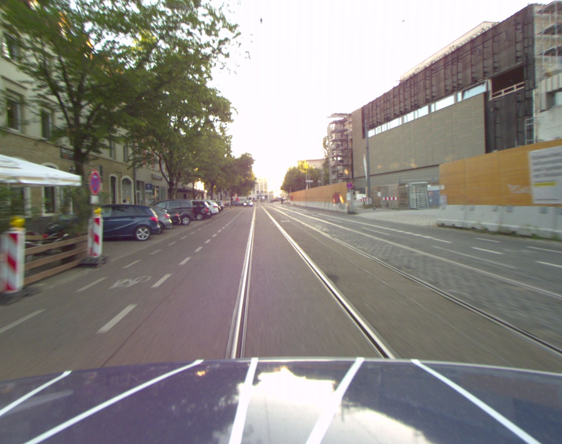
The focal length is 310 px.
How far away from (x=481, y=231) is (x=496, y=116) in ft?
97.9

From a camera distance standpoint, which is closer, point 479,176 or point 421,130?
point 479,176

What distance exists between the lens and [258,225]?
19.0 m

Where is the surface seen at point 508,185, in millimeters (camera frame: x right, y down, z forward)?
(8013, -1317, 11809)

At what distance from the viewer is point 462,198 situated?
1443 centimetres

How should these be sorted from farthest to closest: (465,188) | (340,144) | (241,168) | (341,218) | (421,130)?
(340,144), (421,130), (241,168), (341,218), (465,188)

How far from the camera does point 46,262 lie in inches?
292

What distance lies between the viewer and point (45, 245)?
7.18 meters

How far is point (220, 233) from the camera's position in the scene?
15.5 m

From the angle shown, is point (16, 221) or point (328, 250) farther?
point (328, 250)

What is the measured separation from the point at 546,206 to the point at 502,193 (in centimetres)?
180

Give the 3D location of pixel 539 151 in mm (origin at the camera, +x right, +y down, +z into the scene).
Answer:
(8008, -2222, 10380)

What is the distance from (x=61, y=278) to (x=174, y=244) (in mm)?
5488

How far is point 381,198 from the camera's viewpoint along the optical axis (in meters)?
35.2

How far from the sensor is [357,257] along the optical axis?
28.6ft

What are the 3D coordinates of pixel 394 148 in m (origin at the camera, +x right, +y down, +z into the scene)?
(18.67, -12.35, 53.15)

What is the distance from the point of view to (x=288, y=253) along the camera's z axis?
30.6 ft

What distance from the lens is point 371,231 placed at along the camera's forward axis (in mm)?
14676

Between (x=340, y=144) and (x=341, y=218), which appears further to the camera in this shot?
(x=340, y=144)

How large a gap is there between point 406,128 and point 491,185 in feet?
135

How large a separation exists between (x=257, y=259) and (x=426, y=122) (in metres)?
45.3

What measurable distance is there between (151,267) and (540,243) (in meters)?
11.7

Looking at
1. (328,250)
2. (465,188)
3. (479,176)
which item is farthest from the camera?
(465,188)
